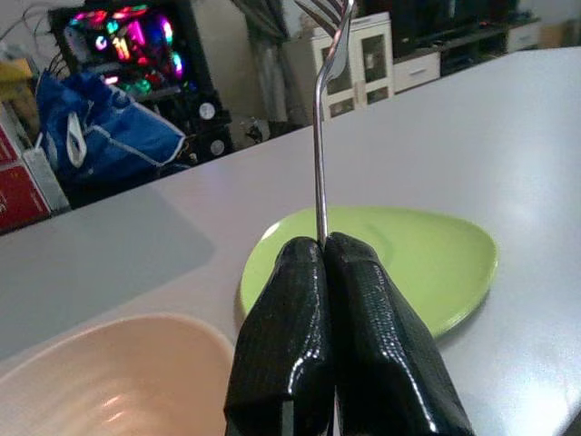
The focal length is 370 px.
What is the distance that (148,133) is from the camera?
0.811 meters

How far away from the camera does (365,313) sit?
0.065m

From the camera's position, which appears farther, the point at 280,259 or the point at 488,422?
the point at 488,422

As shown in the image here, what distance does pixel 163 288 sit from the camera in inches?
14.67

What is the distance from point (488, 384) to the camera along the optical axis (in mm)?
225

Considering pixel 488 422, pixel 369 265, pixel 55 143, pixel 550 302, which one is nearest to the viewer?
pixel 369 265

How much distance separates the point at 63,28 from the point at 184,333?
1209 mm

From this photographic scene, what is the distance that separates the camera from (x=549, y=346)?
0.240m

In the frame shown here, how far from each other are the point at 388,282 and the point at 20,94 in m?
0.959

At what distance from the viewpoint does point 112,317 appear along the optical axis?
1.138 feet

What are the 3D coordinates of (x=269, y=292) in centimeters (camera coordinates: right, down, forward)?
(-0.5, 1.4, 7.3)

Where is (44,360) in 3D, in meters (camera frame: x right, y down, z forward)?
(-0.150, 0.083, 0.221)

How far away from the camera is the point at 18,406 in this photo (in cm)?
20.8

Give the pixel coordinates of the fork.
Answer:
[319,135]

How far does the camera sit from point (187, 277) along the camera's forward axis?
0.381 m

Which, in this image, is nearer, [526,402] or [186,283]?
[526,402]

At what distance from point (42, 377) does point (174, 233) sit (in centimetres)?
27.3

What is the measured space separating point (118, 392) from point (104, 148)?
0.645m
